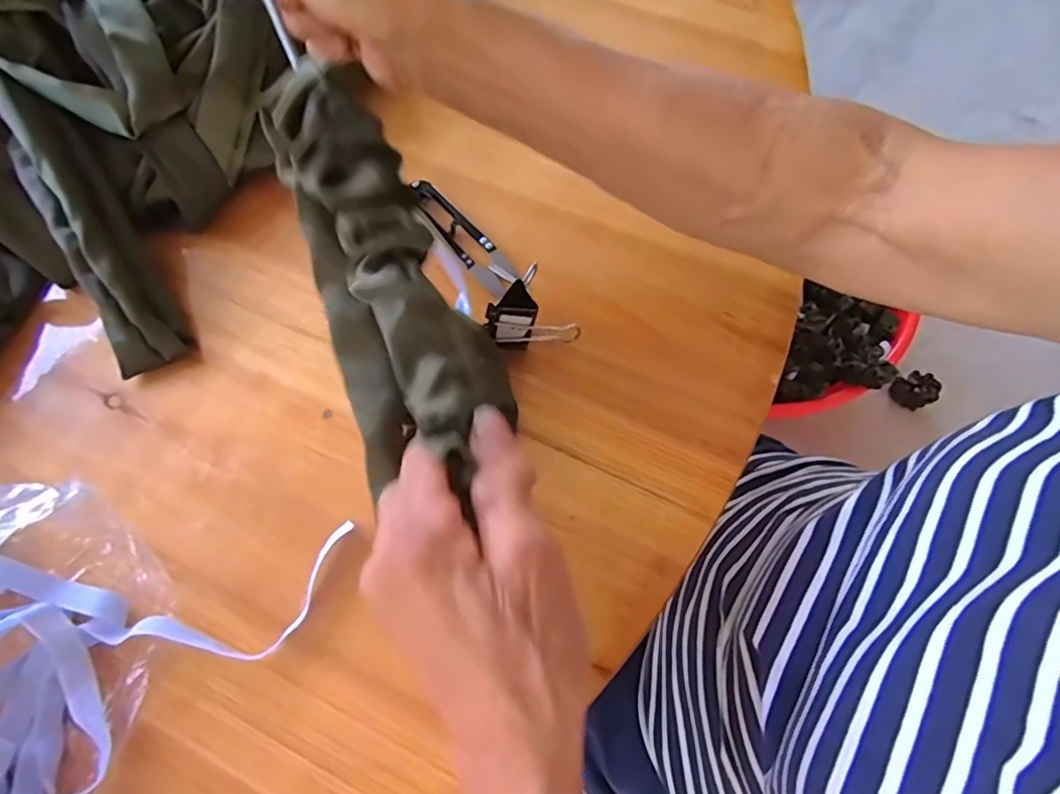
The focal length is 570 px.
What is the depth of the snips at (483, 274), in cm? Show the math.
Edge pixels: (410, 183), (506, 290)
True span ≈ 8.8 cm
Span in pixels = √((506 - 410)² + (290 - 183)²) = 144 px
Depth = focal length × true span / span in pixels = 570 × 8.8 / 144 = 34.8 cm
